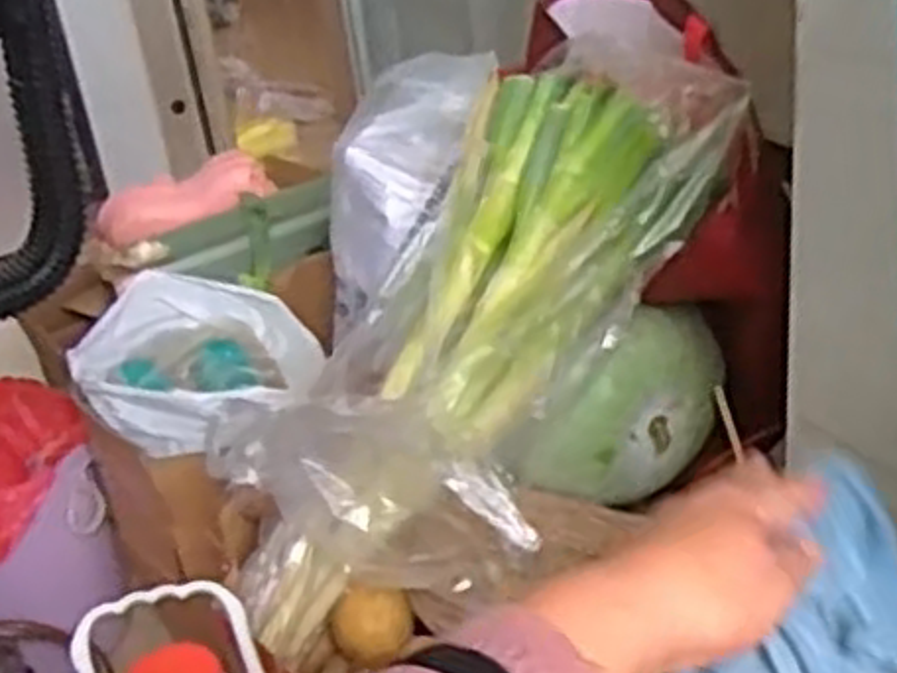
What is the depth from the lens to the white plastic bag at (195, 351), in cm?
133.8
